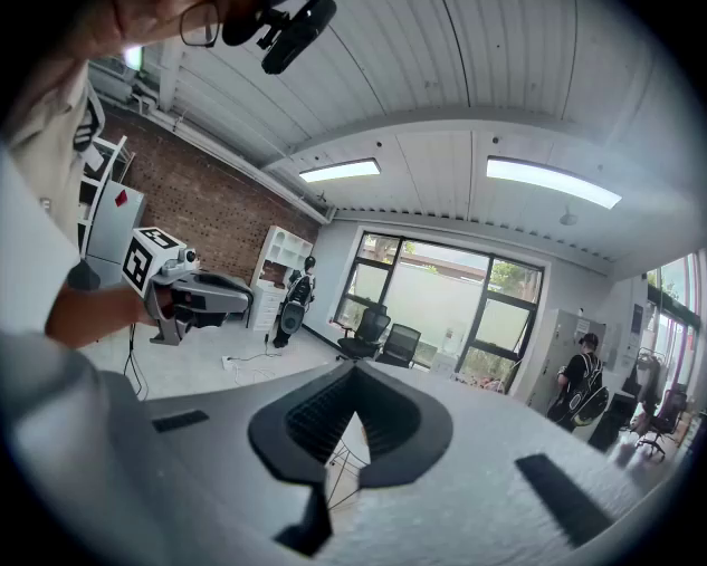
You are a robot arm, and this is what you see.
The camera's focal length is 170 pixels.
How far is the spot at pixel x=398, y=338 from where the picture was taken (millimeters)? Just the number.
2603

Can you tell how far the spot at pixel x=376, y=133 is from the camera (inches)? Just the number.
47.9

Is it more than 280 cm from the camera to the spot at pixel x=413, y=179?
nope

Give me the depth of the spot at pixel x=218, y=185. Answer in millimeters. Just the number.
2162

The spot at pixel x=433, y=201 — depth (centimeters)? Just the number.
226.4

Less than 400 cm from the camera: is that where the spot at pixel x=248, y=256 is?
yep

